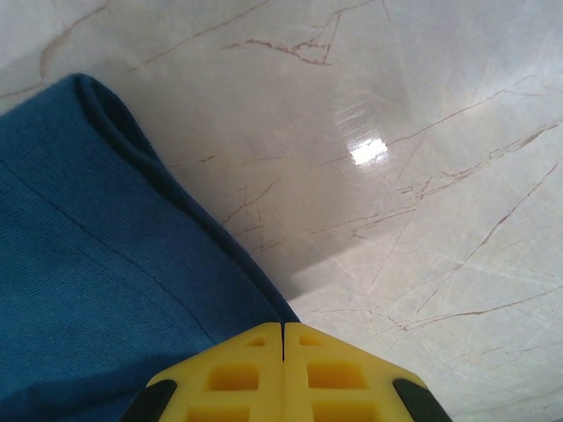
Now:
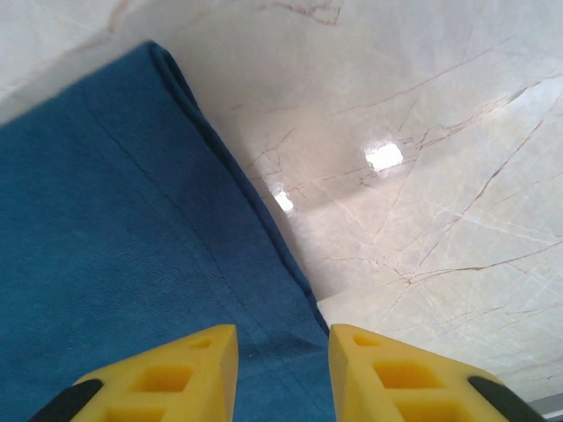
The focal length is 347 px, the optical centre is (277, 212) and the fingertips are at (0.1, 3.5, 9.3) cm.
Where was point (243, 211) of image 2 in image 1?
[215, 259]
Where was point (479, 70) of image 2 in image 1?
[491, 113]
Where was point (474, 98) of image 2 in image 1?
[483, 143]
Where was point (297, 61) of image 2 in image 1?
[279, 105]
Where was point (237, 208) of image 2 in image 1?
[208, 257]
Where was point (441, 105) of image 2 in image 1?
[445, 152]
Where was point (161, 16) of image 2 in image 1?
[105, 54]
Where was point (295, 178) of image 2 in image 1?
[278, 232]
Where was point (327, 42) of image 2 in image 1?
[315, 84]
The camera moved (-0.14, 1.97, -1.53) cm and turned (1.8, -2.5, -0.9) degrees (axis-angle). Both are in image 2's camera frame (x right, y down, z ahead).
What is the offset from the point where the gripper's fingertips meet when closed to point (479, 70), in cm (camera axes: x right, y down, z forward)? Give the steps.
Same point in image 1: (491, 113)
Lens distortion: small
Corrected for the turn = (491, 113) rotated by (-1.8, 2.5, 0.9) degrees = (512, 126)
Parallax in y = 126 - 70 = 56 px
Pixels from centre = 126 - 212 = -86 px
Depth = (focal length * move down - pixels from centre * move ahead) / parallax = (347 * 1.97 - (-86) * (-1.53)) / 56 = (683.59 - 131.58) / 56 = 552.01 / 56 = 9.9 cm
Right of the camera = (x - centre x) * depth / focal length = (479 - 277) * 9.9 / 347 = 5.8 cm
Down from the camera = (y - centre y) * depth / focal length = (70 - 212) * 9.9 / 347 = -4.1 cm
Offset = (right, down, depth) - fingertips = (5.8, -4.1, 9.9) - (0.1, 3.5, 9.3) = (5.7, -7.6, 0.6) cm
Between the fingers? no
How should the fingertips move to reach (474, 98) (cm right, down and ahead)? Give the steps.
Same point in image 1: (483, 143)
Lens distortion: small
Corrected for the turn = (483, 143) rotated by (-1.8, 2.5, 0.9) degrees = (504, 156)
Parallax in y = 156 - 98 = 58 px
Pixels from centre = 156 - 212 = -56 px
Depth = (focal length * move down - pixels from centre * move ahead) / parallax = (347 * 1.97 - (-56) * (-1.53)) / 58 = (683.59 - 85.68) / 58 = 597.91 / 58 = 10.3 cm
Right of the camera = (x - centre x) * depth / focal length = (474 - 277) * 10.3 / 347 = 5.8 cm
Down from the camera = (y - centre y) * depth / focal length = (98 - 212) * 10.3 / 347 = -3.4 cm
Offset = (right, down, depth) - fingertips = (5.8, -3.4, 10.3) - (0.1, 3.5, 9.3) = (5.7, -6.9, 1.0) cm
Between the fingers? no
